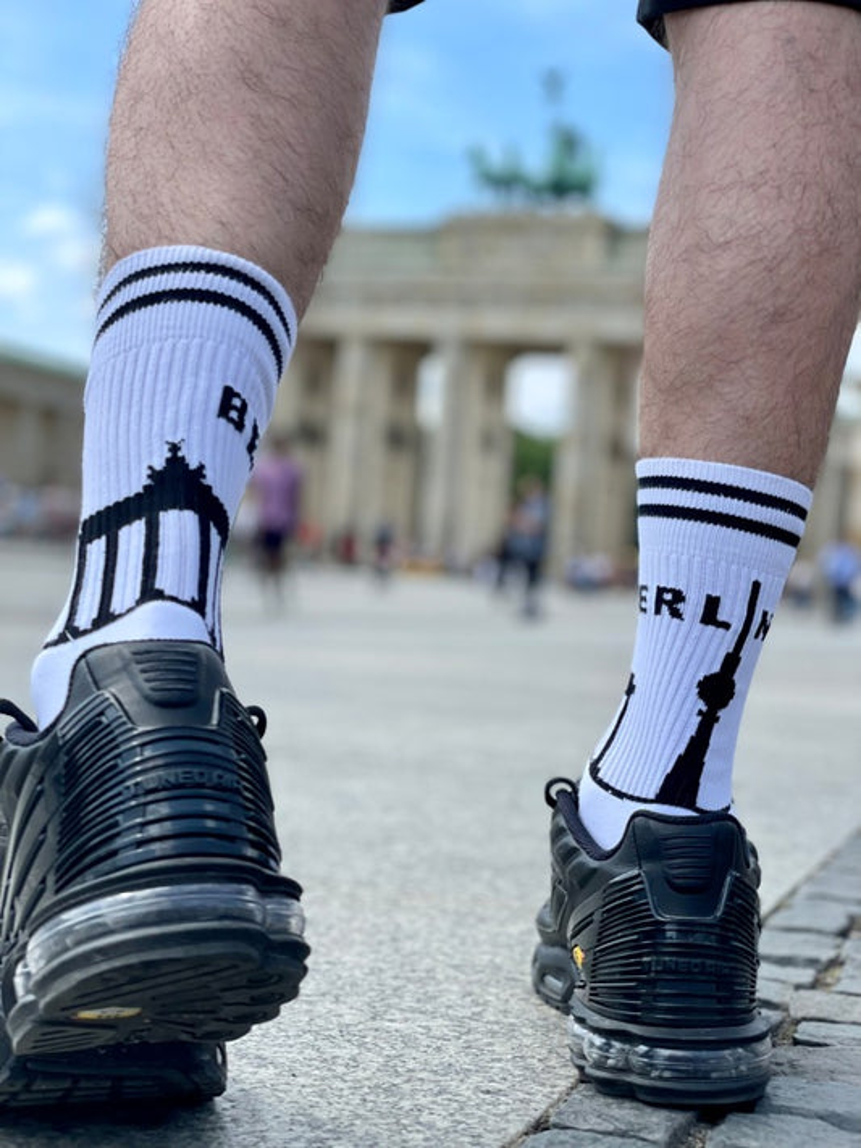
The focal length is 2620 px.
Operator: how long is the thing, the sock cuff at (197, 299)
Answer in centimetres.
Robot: 8.0 centimetres
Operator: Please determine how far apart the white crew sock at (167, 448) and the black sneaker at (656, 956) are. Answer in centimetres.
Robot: 29.3 centimetres
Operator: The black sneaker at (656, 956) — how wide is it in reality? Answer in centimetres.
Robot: 9.6 centimetres
